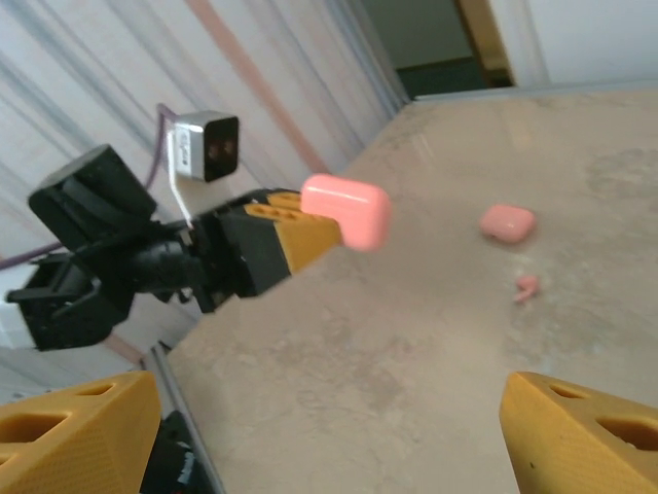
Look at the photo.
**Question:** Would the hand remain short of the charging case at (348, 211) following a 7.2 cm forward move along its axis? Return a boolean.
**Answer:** true

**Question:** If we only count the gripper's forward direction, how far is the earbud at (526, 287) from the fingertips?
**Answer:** 27.8 cm

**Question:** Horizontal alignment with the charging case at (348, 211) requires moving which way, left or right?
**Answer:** right

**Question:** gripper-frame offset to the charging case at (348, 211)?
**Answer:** right by 1.1 cm / down by 2.3 cm / forward by 16.6 cm

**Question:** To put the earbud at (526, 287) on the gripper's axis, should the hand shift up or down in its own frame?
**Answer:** down

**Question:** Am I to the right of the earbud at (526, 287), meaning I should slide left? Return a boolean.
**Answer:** false

